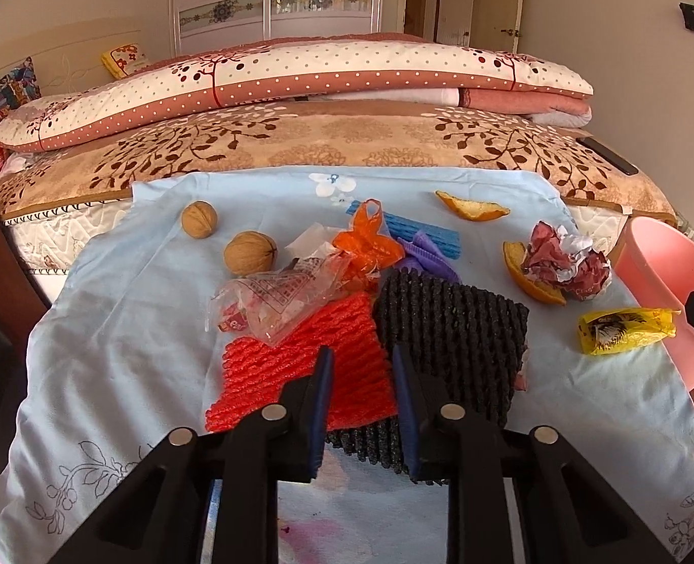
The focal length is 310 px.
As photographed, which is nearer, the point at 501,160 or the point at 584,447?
the point at 584,447

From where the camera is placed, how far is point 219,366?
0.533ft

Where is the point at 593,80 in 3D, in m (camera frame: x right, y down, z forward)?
(1.342, -1.106, 1.029)

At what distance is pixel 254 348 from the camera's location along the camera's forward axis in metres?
0.134

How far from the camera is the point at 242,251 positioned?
0.197 metres

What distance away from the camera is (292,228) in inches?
10.07

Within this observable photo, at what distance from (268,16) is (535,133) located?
2.250 m

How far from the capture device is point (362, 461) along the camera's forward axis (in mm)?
127

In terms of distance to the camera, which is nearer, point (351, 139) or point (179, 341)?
point (179, 341)

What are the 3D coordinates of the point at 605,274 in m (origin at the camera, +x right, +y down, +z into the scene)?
(0.186, -0.004, 0.169)

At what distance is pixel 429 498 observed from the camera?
0.368 feet

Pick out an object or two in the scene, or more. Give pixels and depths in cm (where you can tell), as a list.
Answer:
- light blue cloth (123, 345): 16.6 cm
- yellow wrapper (625, 330): 14.7 cm
- black foam net (453, 340)
- orange bag (369, 243): 17.6 cm
- red foam net (306, 370)
- clear wrapper (280, 299)

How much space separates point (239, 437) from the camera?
0.222 feet

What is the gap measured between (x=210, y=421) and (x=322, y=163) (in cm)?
32.6

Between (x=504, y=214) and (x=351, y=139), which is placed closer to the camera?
(x=504, y=214)

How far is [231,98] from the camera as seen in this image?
0.495 metres

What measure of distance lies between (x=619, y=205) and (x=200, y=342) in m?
0.609
